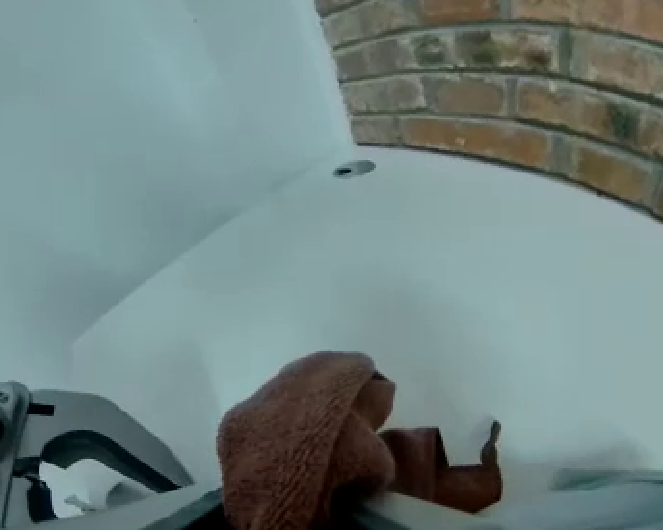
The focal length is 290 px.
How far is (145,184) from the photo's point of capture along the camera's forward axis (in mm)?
406

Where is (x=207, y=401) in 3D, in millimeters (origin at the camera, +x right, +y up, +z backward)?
(-101, -111, -206)

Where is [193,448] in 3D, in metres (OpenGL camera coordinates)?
(-0.102, -0.137, -0.174)

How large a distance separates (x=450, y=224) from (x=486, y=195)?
0.081 metres

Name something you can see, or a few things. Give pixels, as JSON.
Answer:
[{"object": "rust-brown cloth", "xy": [299, 477]}]

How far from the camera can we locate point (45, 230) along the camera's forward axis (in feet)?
1.128

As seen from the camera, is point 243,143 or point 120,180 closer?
point 120,180

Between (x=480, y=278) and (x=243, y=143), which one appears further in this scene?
(x=243, y=143)

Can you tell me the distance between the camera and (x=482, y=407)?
0.541 ft

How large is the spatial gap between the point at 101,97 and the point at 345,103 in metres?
0.410

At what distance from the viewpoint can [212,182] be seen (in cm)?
46.3

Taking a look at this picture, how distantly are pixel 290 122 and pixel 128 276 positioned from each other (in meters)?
0.391

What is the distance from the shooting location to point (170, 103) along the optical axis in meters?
0.389

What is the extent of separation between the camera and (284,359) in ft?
0.740

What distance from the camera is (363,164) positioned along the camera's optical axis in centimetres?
50.9

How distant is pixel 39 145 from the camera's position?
308 mm

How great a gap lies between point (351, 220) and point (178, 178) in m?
0.281

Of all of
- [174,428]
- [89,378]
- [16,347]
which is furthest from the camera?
[16,347]
